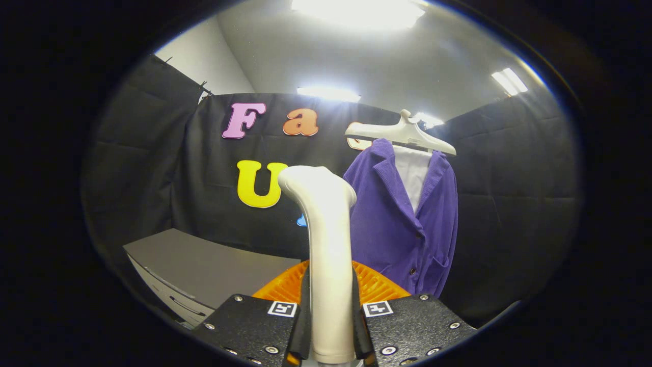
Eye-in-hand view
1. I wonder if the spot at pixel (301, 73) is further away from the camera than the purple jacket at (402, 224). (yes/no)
Yes.
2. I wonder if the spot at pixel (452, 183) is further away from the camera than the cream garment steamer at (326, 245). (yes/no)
Yes.
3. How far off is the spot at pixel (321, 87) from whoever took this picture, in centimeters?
239.4 cm.
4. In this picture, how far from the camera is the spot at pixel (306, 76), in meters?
2.051 m.
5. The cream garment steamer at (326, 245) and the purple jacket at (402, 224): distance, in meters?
0.332 m.
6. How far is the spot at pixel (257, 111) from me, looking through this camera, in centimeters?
94.3 cm.
